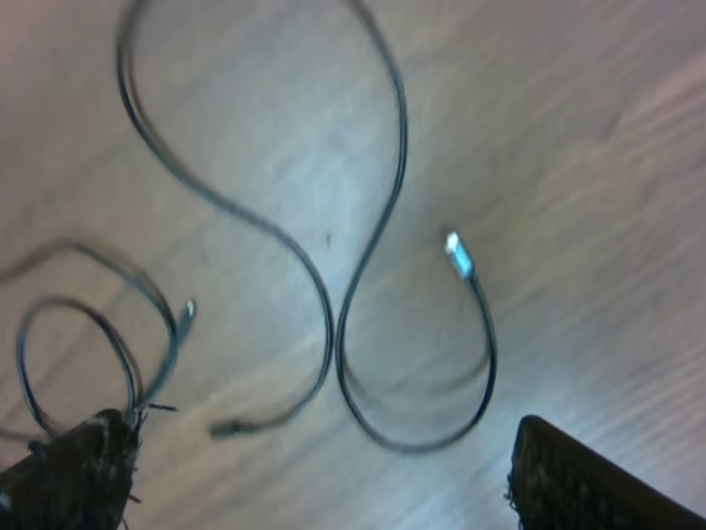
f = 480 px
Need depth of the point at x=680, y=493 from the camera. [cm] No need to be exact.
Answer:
37 centimetres
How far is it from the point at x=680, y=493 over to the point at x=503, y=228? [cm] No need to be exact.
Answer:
24 centimetres
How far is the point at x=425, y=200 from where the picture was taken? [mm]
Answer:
354 millimetres
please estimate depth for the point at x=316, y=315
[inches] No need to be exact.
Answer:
15 inches
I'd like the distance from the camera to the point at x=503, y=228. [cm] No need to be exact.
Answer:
35 centimetres
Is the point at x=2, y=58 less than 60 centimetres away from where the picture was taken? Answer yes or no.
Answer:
Yes
